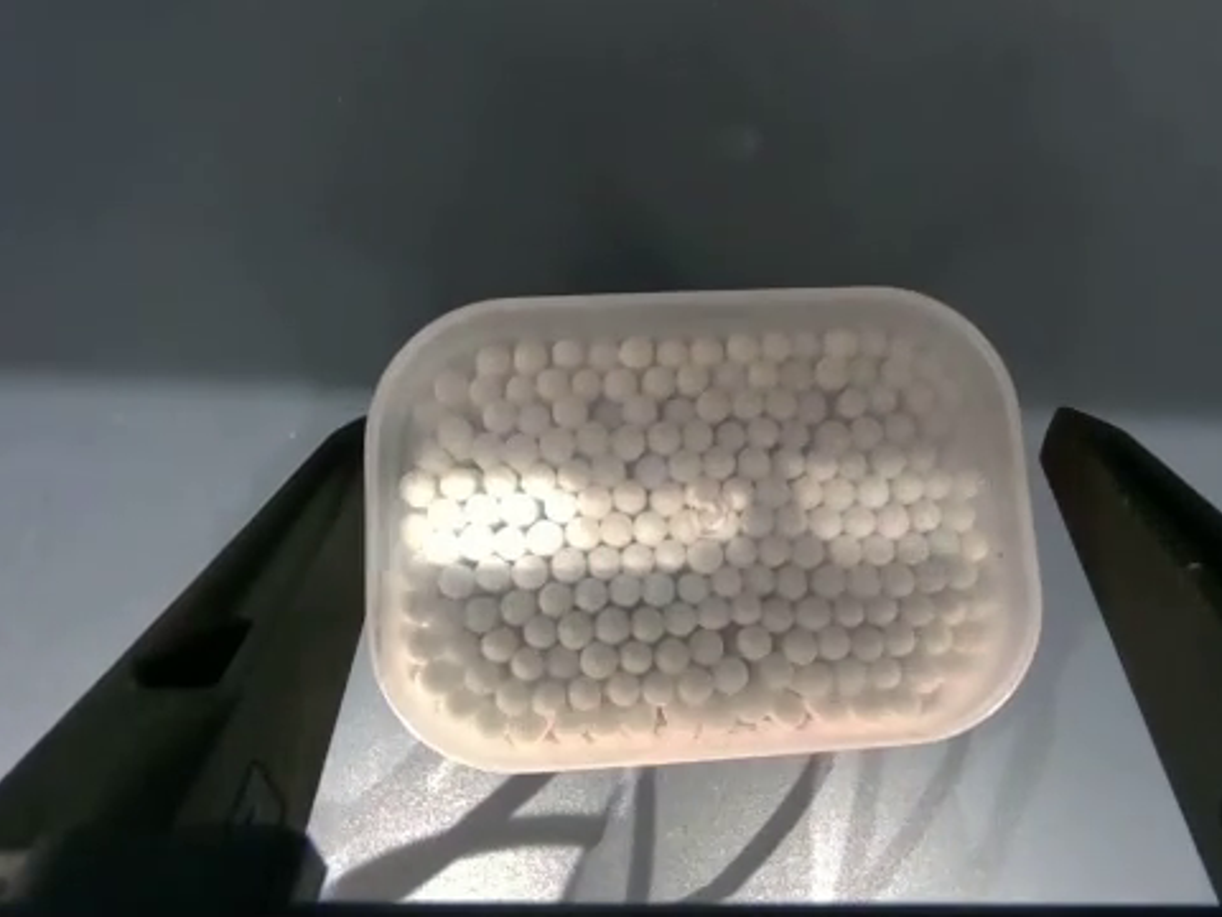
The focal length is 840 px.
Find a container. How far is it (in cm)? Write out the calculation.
Location: (703, 569)
Edges: (366, 541), (1030, 514)
Size in the image = √((1030 − 366)² + (541 − 514)²) = 665 px
True size ≈ 8.7 cm
Distance from the camera = focal length × true size / size in the image = 840 × 8.7 / 665 = 11.0 cm
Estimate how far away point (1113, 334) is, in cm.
20.9
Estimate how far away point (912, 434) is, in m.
0.111
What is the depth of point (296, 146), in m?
0.202
